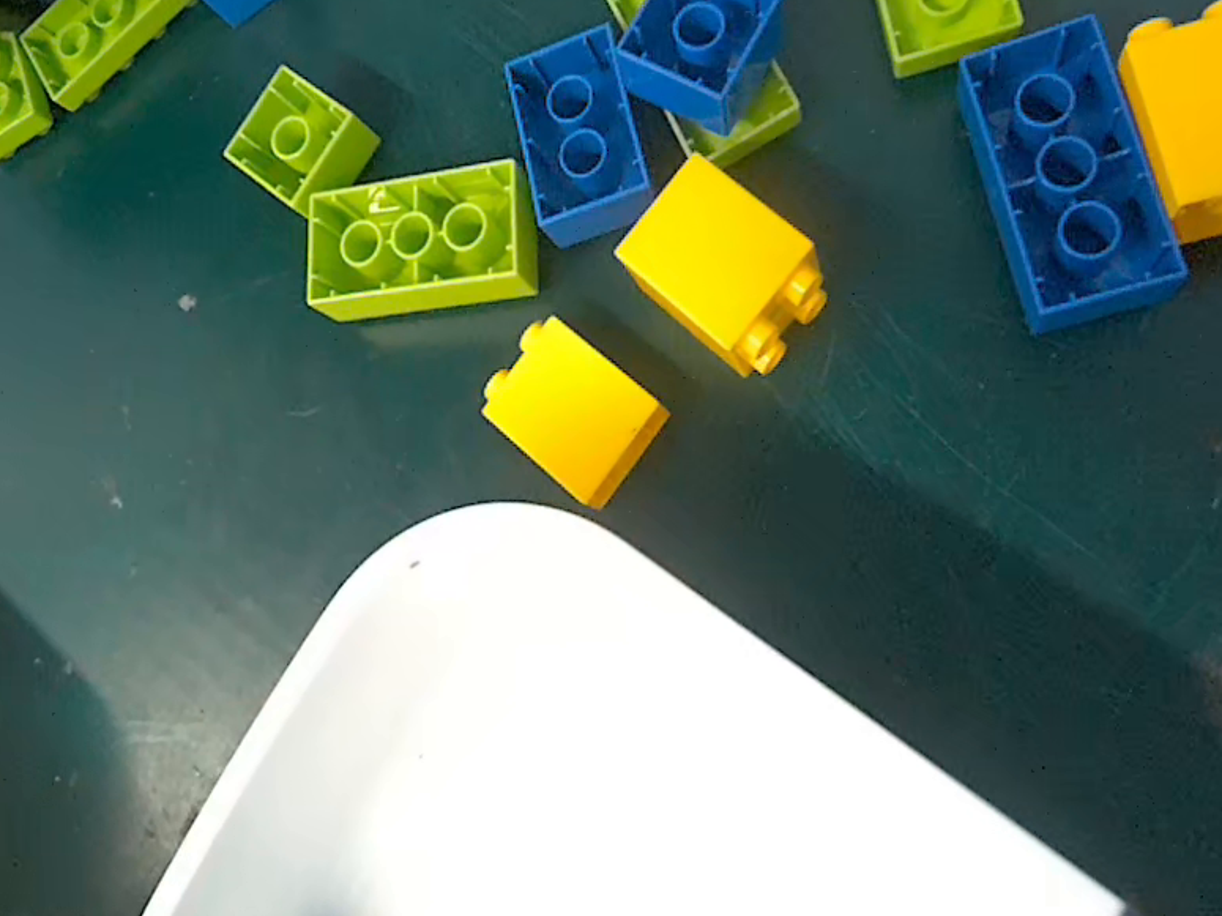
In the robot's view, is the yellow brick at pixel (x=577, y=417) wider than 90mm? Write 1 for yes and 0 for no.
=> 0
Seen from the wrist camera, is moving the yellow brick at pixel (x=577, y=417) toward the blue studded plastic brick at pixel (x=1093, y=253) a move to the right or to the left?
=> right
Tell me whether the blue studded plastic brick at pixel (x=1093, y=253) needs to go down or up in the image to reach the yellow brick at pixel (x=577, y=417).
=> down
